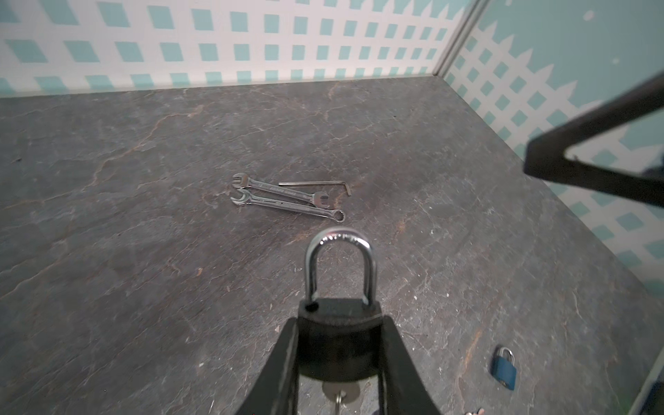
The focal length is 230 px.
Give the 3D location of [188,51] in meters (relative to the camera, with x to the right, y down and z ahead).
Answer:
(-0.271, -0.257, 0.426)

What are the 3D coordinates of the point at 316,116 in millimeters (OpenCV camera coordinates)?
(-39, -162, 476)

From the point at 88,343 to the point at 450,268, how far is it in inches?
17.24

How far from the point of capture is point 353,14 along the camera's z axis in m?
0.508

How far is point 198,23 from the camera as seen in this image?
0.401m

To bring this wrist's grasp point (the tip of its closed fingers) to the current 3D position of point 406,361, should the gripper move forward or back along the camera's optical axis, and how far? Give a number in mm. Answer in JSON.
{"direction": "back", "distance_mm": 24}

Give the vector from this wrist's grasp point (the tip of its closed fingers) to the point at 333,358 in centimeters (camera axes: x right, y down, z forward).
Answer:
(0.0, 0.4, -0.9)

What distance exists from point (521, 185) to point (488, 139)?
137 mm

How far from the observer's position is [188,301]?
258mm

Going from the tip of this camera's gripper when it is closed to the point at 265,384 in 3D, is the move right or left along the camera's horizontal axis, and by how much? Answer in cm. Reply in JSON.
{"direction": "left", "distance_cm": 1.8}

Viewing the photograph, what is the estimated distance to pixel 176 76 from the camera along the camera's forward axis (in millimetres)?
446

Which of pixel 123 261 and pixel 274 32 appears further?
pixel 274 32

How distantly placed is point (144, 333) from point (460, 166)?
0.567m

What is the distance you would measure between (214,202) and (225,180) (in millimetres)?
38

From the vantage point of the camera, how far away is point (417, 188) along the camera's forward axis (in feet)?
1.430

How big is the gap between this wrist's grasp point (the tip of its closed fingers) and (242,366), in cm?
20.5

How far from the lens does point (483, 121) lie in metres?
0.630

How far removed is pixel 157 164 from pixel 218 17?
269 mm

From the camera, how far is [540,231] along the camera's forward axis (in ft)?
1.489

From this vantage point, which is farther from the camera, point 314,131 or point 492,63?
point 492,63

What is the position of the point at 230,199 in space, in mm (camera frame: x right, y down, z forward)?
(-153, -2, 334)

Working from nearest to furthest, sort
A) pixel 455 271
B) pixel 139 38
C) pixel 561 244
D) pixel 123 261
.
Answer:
pixel 123 261 → pixel 455 271 → pixel 139 38 → pixel 561 244

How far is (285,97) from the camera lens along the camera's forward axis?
48.3 cm

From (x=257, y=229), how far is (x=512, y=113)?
693 mm

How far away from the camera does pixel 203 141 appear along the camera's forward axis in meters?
0.375

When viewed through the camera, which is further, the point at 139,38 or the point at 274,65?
the point at 274,65

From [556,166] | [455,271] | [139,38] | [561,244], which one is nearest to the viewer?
[556,166]
